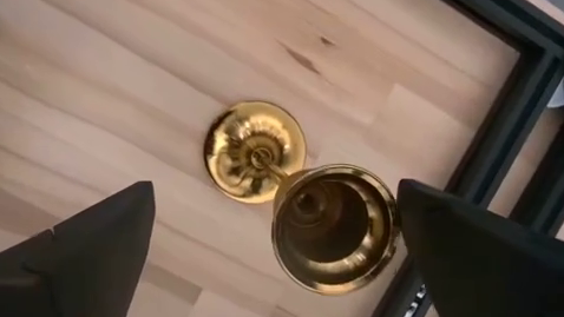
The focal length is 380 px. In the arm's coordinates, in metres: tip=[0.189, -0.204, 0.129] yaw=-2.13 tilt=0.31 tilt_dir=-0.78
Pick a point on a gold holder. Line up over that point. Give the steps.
Gold holder: at (335, 224)
Where the gripper would land: (279, 195)
Offset right in the picture ≈ 0.015 m
Offset up in the picture ≈ -0.007 m
Picture right, in the arm's axes = (cos(yaw), sin(yaw)) = (cos(-2.13), sin(-2.13)) = (-0.531, -0.848)
Picture up, in the arm's axes = (-sin(yaw), cos(yaw)) = (0.848, -0.531)
Move = offset right * picture right + offset up * picture up = 0.015 * (-0.531, -0.848) + (-0.007) * (0.848, -0.531) = (-0.014, -0.009) m
New position = tip + move = (0.189, -0.204) + (-0.014, -0.009) = (0.175, -0.213) m
Length of the move = sqrt((-0.014)^2 + (-0.009)^2) = 0.017 m
Already lined up (within 0.02 m)? 0.017 < 0.02, so yes
